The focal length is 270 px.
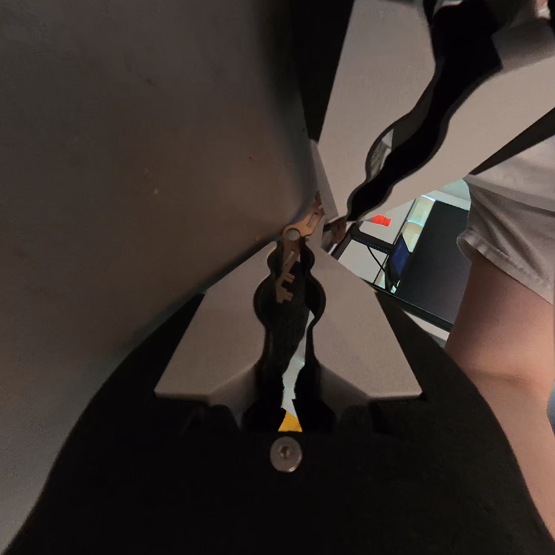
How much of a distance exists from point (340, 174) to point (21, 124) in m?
0.088

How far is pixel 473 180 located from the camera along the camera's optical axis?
0.277m

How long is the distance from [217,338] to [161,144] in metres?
0.053

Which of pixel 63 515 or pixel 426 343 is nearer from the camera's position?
pixel 63 515

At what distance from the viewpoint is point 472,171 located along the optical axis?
92 millimetres

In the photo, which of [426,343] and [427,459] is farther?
[426,343]

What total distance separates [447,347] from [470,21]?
313 mm

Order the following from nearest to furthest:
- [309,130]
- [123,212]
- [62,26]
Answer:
[62,26]
[123,212]
[309,130]

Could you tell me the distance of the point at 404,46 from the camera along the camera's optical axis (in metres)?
0.060

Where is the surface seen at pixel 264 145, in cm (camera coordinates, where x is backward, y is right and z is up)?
(-10.3, -0.4, 5.1)

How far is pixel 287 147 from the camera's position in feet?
0.388

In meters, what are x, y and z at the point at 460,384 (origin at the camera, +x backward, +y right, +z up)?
(-0.064, 0.045, -0.026)

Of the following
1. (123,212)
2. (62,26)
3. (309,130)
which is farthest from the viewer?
(309,130)

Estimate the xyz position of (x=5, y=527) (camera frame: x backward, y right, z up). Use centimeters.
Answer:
(-8.1, -7.3, -6.7)

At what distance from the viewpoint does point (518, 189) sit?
24.5cm

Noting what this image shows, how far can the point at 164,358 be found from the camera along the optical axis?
7.6 cm

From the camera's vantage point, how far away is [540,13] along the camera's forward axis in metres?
0.061

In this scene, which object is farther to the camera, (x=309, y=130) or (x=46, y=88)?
(x=309, y=130)

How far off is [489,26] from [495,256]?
0.278m

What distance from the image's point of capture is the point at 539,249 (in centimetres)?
25.0

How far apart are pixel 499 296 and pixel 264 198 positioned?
29.1 cm

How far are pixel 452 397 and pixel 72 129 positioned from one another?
96mm

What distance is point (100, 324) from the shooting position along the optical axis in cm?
7.6
